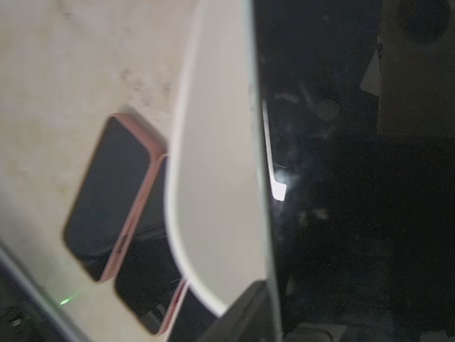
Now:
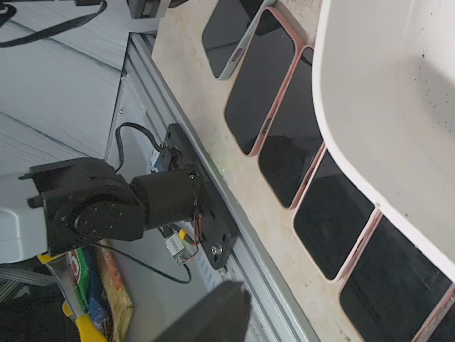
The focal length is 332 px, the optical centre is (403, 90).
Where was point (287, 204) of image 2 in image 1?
[155, 329]
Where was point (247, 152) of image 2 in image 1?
[97, 277]
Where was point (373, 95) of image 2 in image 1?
[238, 210]
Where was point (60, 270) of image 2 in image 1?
out of view
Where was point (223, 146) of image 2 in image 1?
[63, 275]
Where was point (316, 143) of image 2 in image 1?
hidden
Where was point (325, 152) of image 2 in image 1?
hidden
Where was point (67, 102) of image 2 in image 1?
out of view
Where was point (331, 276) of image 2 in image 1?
out of view
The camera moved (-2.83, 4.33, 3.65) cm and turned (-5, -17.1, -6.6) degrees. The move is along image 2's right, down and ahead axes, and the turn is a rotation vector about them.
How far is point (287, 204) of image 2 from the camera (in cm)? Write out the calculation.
In image 1: (155, 329)
Lens distortion: small, but non-square pixels can throw off triangulation
Estimated depth: about 34.0 cm
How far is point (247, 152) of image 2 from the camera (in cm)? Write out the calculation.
In image 1: (97, 277)
Lens distortion: small, but non-square pixels can throw off triangulation
Estimated depth: about 38.3 cm
